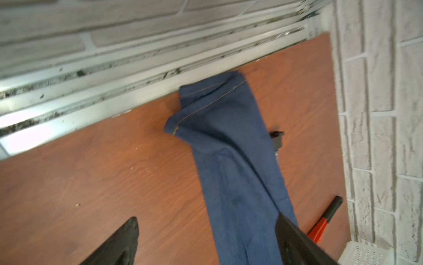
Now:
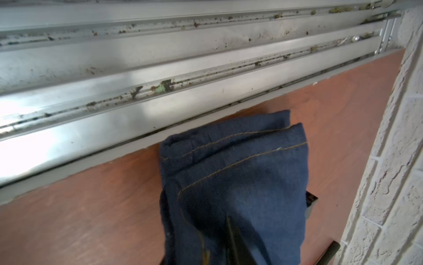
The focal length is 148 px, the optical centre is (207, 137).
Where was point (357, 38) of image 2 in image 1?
[288, 32]
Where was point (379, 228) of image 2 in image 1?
[370, 173]
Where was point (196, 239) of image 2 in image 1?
moved
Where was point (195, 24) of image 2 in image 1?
[187, 45]
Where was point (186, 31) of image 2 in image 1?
[183, 48]
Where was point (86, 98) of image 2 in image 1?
[147, 78]
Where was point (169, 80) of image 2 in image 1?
[179, 68]
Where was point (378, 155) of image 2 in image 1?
[344, 110]
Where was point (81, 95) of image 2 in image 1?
[146, 76]
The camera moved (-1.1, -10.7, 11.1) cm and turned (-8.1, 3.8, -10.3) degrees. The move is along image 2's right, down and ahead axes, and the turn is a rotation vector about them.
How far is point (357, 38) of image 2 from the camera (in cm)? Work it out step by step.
Same point in image 1: (288, 32)
Lens distortion: small, but non-square pixels can throw off triangulation
Depth by eye ~ 22.3 cm
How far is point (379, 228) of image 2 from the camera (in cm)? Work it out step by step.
Same point in image 1: (370, 173)
Lens distortion: small, but non-square pixels can throw off triangulation
Depth by eye ~ 40.2 cm
